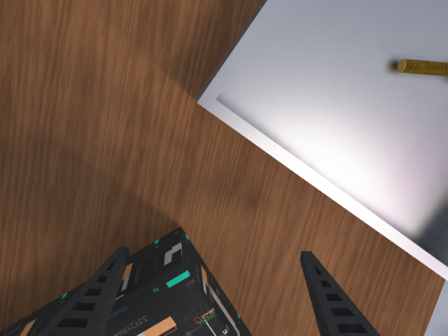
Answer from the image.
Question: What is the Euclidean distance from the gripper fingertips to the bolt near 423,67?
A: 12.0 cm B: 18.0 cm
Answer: A

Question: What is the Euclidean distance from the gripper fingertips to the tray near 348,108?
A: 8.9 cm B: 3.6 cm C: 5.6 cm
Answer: A

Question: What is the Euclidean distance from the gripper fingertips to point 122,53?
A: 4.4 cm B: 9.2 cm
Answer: B

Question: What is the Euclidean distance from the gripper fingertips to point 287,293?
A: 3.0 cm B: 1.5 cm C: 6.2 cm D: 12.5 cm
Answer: C

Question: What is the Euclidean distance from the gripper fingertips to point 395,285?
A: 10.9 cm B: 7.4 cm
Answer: A

